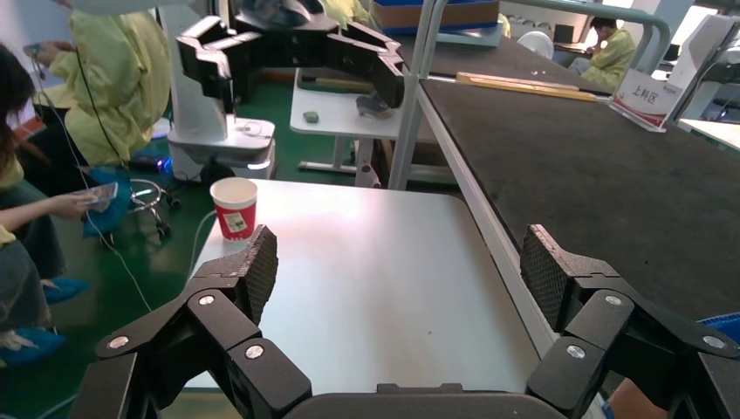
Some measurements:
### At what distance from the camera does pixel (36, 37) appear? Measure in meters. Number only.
2.122

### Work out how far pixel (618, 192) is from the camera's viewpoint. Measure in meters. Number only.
0.661

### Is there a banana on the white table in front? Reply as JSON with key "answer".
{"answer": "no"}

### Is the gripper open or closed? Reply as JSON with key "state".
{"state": "open"}

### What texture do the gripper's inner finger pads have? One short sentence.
The finger pads have a fine, bumpy grid-like texture.

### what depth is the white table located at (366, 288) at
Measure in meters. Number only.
0.685

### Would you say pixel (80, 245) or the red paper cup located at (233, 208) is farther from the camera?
pixel (80, 245)

